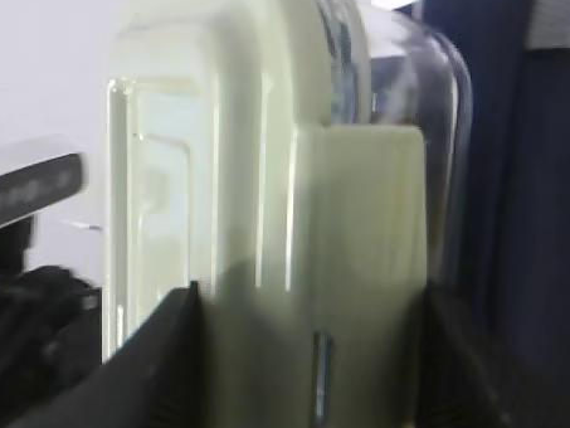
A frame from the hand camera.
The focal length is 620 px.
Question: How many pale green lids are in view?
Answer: Just one

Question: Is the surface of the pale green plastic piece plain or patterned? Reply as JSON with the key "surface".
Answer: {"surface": "plain"}

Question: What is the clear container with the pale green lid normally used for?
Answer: Storing food

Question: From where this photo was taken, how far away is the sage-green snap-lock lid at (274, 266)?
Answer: 0.097 meters.

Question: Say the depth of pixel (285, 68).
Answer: 0.095 meters.

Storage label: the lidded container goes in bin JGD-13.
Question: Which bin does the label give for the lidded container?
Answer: The label says the lidded container goes in bin JGD-13.

